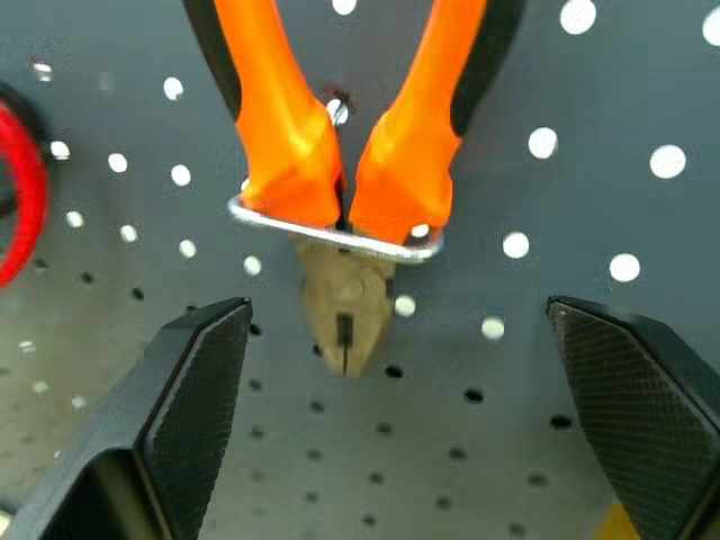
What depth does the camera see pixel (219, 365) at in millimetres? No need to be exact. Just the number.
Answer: 81
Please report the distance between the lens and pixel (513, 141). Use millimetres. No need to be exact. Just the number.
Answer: 103
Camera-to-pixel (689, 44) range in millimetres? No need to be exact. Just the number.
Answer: 87
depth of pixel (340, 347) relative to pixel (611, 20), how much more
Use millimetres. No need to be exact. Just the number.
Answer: 36
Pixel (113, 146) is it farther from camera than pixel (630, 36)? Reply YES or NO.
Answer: YES
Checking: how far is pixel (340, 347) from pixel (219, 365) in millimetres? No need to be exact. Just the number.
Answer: 49
